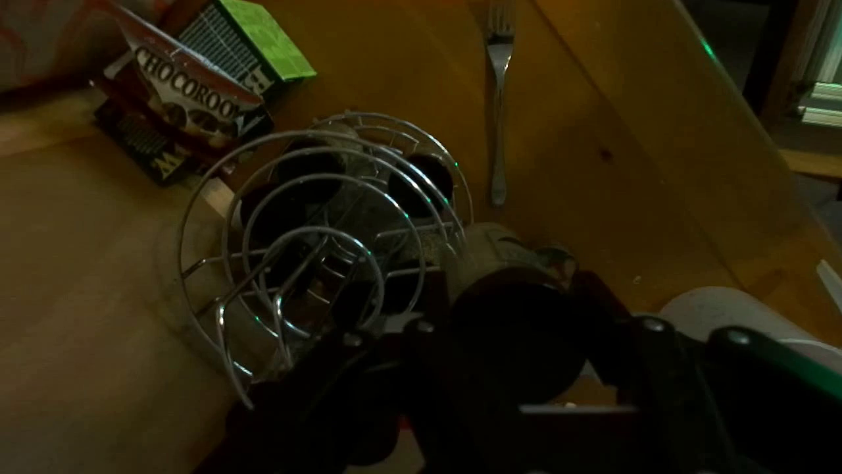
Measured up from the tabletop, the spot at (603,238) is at 0.000 metres.
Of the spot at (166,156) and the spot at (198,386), the spot at (166,156) is lower.
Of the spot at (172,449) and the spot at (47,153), the spot at (47,153) is lower.
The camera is 0.427 metres above the tabletop.
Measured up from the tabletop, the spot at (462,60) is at 0.000 metres.
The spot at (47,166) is 0.140 metres above the tabletop.
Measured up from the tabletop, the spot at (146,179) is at 0.082 metres.
